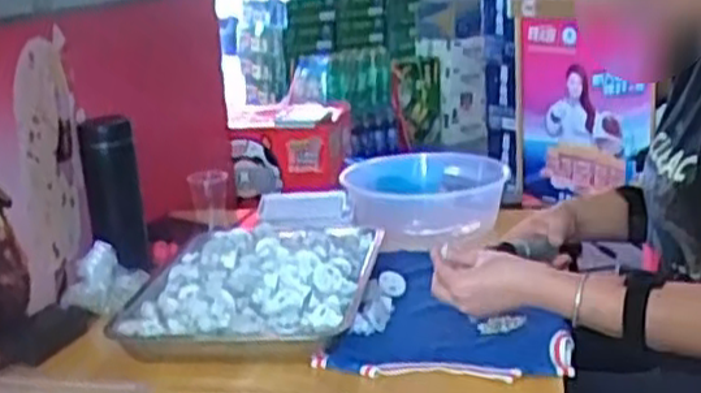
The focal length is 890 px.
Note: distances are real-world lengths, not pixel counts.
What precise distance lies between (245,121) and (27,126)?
770 millimetres

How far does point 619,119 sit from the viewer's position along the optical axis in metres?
2.39

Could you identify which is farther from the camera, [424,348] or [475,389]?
[424,348]

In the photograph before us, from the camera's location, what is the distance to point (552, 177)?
2592mm

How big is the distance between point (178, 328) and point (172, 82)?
2.596 feet

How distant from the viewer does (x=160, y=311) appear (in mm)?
984

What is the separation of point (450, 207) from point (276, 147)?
53.5 centimetres

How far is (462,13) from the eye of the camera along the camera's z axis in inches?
106.46

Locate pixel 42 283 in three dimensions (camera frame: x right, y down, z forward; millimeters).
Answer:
(-380, 107, 1083)

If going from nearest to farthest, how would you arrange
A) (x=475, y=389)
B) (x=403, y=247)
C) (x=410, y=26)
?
(x=475, y=389) → (x=403, y=247) → (x=410, y=26)

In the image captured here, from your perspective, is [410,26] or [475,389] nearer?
[475,389]

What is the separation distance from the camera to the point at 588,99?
2.36 m

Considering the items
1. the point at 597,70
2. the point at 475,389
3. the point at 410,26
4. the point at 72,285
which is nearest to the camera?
the point at 475,389

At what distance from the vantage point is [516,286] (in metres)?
0.95

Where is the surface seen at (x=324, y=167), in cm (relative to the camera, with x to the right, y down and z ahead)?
(-5.1, -5.7, 172.9)

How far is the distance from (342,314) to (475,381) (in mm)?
163

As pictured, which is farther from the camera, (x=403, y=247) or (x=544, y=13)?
(x=544, y=13)

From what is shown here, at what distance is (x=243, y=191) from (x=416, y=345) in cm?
92.2

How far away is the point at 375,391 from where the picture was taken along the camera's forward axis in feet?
2.91

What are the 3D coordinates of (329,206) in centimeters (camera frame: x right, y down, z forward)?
(-3.1, 1.4, 131.2)

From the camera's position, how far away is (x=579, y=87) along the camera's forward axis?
2252mm

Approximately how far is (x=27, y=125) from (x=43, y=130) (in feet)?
0.08

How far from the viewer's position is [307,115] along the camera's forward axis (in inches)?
67.74
